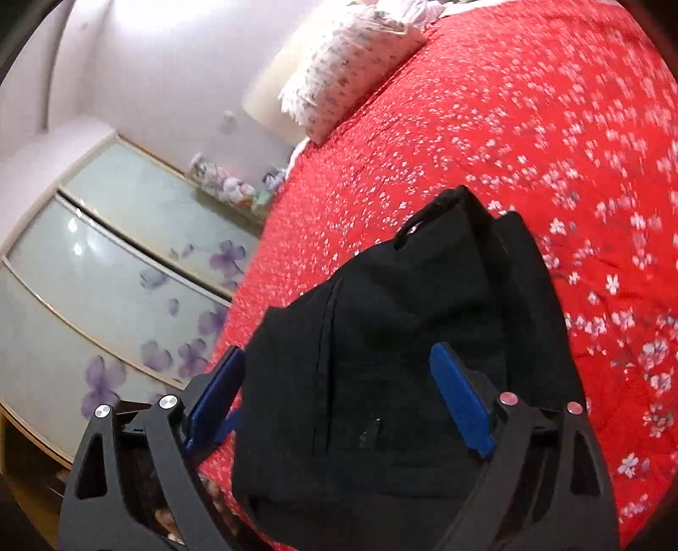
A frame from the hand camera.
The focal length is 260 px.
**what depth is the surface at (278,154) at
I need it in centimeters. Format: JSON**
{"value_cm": 186.4}

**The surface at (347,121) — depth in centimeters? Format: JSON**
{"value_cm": 89.9}

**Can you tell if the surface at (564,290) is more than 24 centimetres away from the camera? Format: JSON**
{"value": false}

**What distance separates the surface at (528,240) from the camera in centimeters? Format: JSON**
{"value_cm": 11.8}

